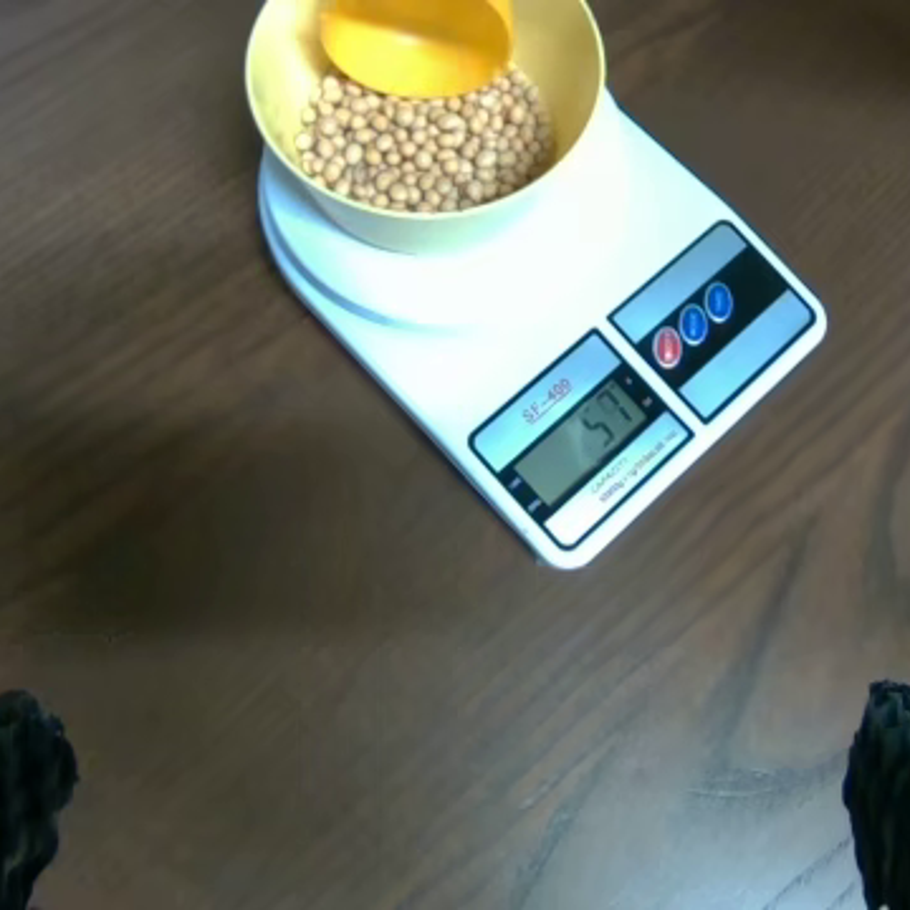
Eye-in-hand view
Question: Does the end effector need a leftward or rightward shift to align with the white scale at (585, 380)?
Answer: right

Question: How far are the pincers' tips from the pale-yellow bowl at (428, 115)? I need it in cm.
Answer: 26.3

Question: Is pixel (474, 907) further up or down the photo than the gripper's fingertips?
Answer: down

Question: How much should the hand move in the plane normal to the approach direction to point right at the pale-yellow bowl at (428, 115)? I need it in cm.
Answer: 1.3 to the left, 5.2 up

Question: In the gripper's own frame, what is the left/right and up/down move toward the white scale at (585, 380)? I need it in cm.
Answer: 4.5 to the right, 3.7 down

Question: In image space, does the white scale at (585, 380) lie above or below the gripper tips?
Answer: above

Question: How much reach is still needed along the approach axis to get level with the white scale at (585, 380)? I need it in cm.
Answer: 21.7

